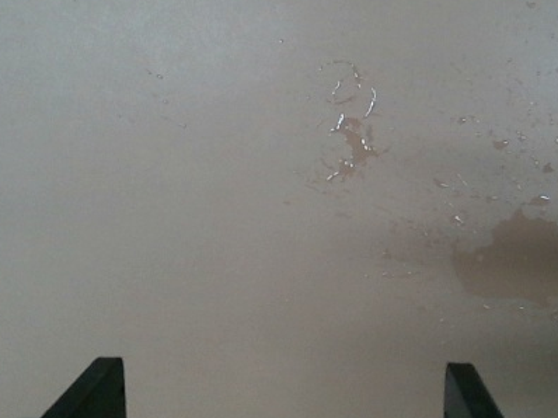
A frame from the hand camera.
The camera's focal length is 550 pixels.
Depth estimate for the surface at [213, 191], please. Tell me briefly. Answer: 60.0 centimeters, roughly.
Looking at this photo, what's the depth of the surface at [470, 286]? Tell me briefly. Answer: Looks like 59.6 centimeters.
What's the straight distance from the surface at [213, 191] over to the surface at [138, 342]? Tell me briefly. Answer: My estimate is 20.3 centimeters.
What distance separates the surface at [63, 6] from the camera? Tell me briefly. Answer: It's roughly 57.1 centimeters from the lens.
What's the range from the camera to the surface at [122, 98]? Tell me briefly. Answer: Its depth is about 58.7 centimeters.
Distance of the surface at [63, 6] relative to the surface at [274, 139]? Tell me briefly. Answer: Around 25.8 centimeters.
